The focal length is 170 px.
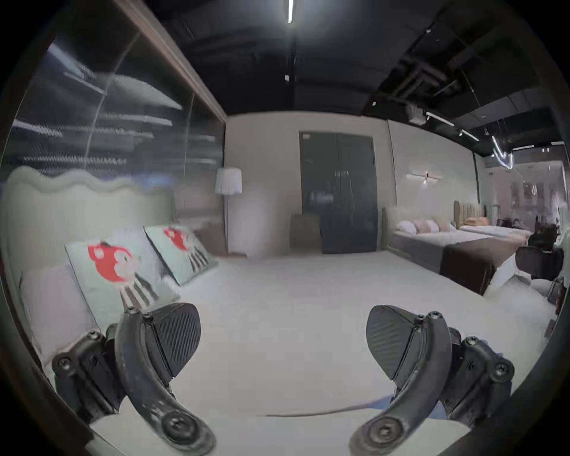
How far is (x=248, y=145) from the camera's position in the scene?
2.77 m

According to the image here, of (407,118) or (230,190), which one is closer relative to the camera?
(230,190)

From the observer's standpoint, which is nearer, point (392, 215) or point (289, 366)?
point (289, 366)

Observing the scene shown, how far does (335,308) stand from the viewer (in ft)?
1.93

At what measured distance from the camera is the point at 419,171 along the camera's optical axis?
2744 mm

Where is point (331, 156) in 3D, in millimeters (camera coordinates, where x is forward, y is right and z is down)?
(2788, 822, -1276)

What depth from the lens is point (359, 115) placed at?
8.805 feet

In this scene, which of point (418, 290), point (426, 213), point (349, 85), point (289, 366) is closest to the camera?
point (289, 366)

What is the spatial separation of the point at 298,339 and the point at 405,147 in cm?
392.8

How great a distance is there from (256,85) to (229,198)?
7.965ft

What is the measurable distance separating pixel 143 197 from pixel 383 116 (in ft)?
13.70

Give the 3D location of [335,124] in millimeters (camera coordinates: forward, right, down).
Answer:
(2719, 931, -1942)

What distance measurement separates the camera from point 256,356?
360 millimetres

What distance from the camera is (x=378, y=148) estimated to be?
2.76 meters

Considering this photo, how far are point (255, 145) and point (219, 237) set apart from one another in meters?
1.72

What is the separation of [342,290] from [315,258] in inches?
22.12

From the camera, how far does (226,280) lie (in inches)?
34.58

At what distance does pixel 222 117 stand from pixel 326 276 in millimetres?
3091

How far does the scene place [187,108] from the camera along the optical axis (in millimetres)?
1480

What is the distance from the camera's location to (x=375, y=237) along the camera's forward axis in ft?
9.64

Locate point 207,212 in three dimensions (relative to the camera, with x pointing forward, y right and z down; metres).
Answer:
(2.218, -1.105, -0.221)

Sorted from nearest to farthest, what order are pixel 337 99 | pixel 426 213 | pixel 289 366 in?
pixel 289 366 < pixel 337 99 < pixel 426 213

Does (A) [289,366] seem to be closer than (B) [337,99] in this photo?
Yes
